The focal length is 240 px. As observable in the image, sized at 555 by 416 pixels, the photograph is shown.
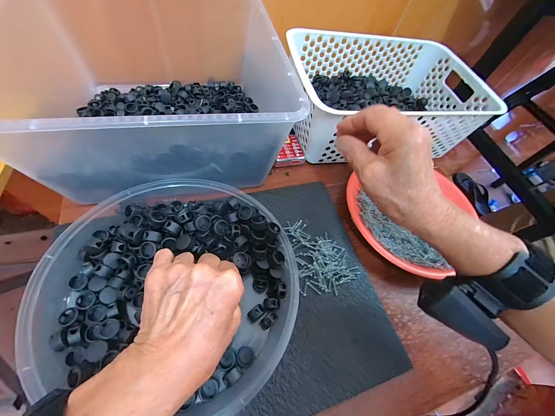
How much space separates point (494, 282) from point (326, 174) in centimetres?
23.8

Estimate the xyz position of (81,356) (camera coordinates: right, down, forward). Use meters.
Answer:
(-0.167, 0.127, 0.205)

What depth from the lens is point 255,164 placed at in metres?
0.30

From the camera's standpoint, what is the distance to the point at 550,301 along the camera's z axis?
0.18m

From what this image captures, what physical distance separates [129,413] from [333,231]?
0.26 metres

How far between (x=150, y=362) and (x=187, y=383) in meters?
0.03

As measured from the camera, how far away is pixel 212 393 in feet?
0.70

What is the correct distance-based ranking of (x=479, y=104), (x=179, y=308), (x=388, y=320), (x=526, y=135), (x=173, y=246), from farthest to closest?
(x=526, y=135) > (x=479, y=104) > (x=388, y=320) > (x=173, y=246) > (x=179, y=308)

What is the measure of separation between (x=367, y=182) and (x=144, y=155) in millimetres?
220

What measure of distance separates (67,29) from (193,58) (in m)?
0.19

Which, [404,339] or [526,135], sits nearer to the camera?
[404,339]

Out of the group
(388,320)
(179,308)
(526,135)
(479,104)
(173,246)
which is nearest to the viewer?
(179,308)

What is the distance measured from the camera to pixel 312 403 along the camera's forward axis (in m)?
0.22

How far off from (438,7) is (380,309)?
0.65 m

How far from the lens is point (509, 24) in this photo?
456mm

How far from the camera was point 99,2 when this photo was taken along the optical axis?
359 millimetres

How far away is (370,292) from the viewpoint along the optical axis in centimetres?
29.1

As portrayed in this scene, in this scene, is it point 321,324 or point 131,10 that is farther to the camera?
point 131,10

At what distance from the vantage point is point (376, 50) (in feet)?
1.43

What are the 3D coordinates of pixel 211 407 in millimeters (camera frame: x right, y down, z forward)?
(-55, 165, 200)

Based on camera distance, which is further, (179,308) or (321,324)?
(321,324)

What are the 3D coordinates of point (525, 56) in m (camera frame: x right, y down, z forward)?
(0.670, -0.408, 0.651)

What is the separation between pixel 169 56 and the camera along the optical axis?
452 mm
